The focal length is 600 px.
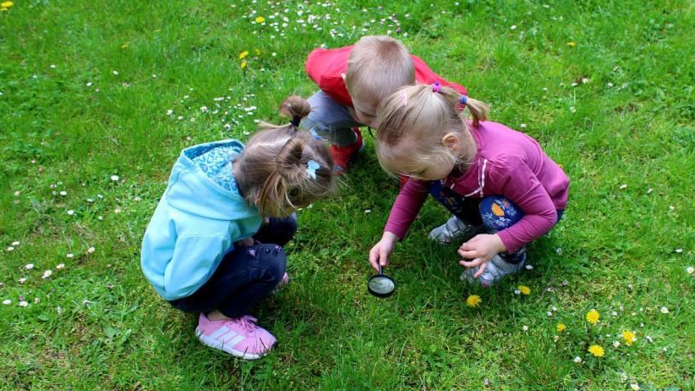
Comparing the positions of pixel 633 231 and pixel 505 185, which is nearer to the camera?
pixel 505 185

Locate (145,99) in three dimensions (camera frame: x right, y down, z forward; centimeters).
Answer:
(-128, -61, 377)

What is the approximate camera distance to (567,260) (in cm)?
270

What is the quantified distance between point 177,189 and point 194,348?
2.44 ft

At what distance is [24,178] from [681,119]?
3740mm

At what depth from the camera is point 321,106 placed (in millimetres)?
3255

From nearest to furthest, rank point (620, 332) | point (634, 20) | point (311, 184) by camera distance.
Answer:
point (311, 184) < point (620, 332) < point (634, 20)

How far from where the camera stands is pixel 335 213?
10.2ft

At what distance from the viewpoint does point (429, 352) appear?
8.01 ft

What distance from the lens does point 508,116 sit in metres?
3.48

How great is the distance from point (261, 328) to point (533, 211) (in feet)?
4.00

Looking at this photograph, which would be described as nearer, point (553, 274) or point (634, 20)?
point (553, 274)

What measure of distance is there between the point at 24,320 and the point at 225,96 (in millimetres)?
1778

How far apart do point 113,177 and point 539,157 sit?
7.34 feet

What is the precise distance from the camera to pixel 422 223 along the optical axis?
3001mm

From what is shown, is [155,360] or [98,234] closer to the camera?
[155,360]

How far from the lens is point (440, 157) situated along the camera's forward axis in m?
2.17

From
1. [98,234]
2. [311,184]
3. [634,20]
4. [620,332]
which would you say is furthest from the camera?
[634,20]

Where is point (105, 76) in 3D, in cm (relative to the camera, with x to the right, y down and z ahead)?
(-162, -80, 399)

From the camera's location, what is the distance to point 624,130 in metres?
3.34

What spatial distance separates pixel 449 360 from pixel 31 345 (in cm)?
177

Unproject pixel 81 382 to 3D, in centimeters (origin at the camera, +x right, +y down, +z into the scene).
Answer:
(-107, 75, 240)

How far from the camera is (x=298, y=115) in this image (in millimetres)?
2238
